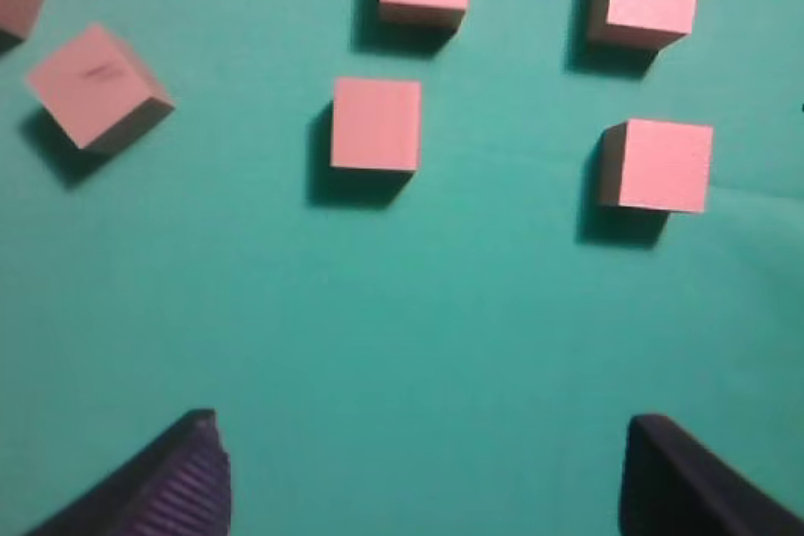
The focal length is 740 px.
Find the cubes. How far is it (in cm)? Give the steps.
Location: (375, 123)
Endpoints: (374, 170), (379, 79)
Span in the image = √((379 - 374)² + (170 - 79)²) = 91 px
True span ≈ 3.1 cm
Distance = focal length · true span / span in the image = 740 · 3.1 / 91 = 25.2 cm
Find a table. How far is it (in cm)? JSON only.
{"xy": [440, 318], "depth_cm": 28.4}
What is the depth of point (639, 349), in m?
0.289
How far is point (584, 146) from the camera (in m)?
0.285
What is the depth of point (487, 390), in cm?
28.6
